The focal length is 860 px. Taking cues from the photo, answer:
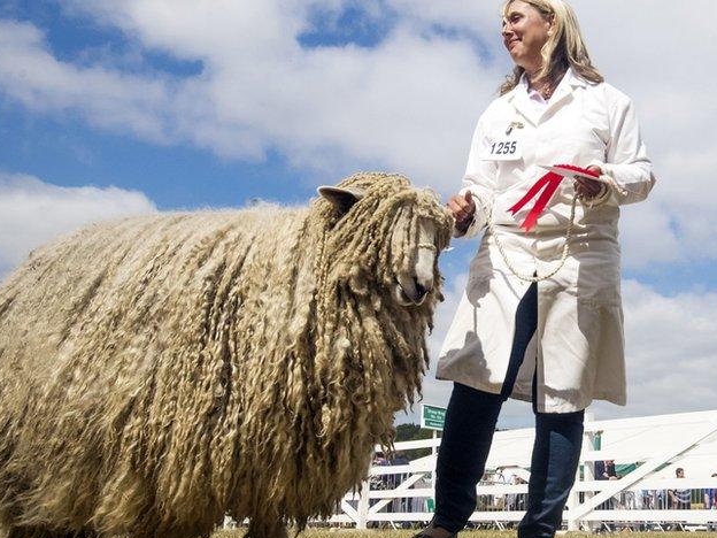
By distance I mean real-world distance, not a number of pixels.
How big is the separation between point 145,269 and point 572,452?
249 cm

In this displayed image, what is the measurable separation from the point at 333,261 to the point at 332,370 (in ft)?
1.90

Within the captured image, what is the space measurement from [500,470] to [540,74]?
15869 mm

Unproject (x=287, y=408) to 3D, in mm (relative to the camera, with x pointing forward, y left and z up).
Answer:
(4149, 342, -677)

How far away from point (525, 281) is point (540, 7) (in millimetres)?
1567

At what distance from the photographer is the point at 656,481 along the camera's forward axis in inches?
506

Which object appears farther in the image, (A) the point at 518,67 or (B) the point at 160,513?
(A) the point at 518,67

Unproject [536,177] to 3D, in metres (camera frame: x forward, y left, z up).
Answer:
(4.61, -0.96, 0.49)

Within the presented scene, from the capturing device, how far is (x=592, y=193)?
14.2 ft

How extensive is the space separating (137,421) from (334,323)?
1080 mm

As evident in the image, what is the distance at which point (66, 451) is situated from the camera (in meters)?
4.36

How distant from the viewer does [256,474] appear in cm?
414

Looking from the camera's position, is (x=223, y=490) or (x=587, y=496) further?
(x=587, y=496)

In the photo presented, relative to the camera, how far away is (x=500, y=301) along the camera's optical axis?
4.60 m

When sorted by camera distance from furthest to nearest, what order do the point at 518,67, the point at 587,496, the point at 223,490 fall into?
the point at 587,496 > the point at 518,67 > the point at 223,490

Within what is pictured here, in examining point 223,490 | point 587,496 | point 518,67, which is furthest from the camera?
point 587,496

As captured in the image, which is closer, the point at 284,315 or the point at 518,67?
the point at 284,315

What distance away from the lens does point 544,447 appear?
4.56 meters

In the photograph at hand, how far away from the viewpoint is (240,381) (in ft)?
13.9

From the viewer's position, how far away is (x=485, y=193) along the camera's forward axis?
4.86m

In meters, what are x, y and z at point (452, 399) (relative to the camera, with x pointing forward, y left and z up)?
(4.77, -0.52, -0.73)

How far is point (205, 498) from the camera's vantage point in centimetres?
413

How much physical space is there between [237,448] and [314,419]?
1.30 ft
